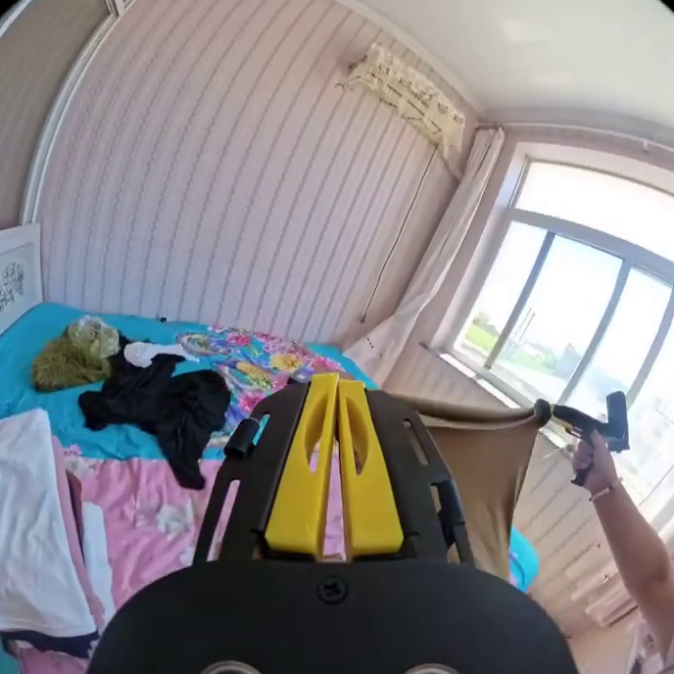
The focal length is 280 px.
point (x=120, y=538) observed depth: 0.41 meters
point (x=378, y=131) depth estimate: 1.64 meters
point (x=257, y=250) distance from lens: 1.72 meters
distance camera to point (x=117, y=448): 0.63 meters
